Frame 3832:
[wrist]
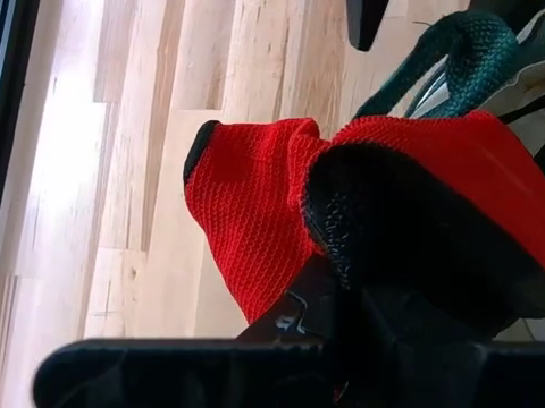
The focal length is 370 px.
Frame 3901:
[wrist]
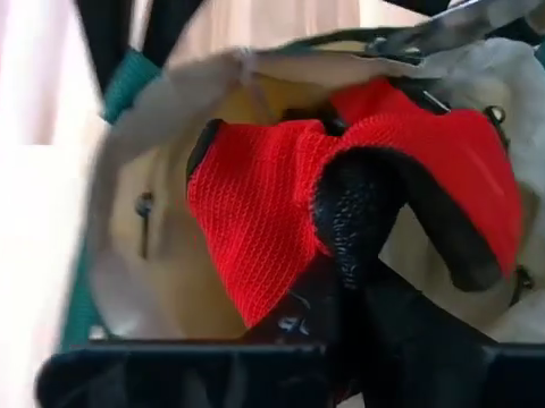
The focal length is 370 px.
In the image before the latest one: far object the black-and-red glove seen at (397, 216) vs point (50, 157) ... point (50, 157)
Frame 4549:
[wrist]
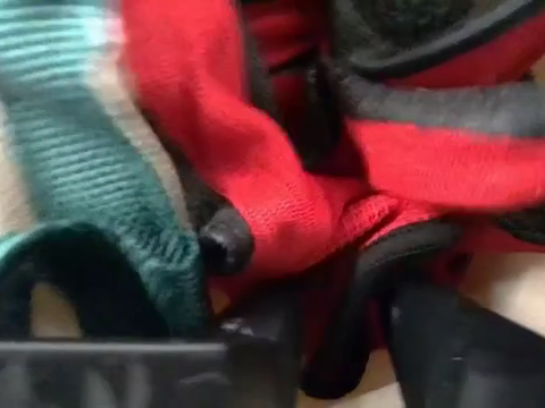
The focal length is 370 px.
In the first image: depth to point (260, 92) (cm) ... 30
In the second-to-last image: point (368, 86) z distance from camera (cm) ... 15
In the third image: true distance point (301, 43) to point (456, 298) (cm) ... 8
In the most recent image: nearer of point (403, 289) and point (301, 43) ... point (403, 289)
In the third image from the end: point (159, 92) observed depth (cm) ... 32
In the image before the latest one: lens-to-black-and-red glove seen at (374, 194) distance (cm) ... 9
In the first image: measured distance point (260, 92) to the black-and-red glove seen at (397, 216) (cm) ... 23
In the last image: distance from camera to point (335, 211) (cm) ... 8
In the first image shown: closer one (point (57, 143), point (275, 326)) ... point (275, 326)
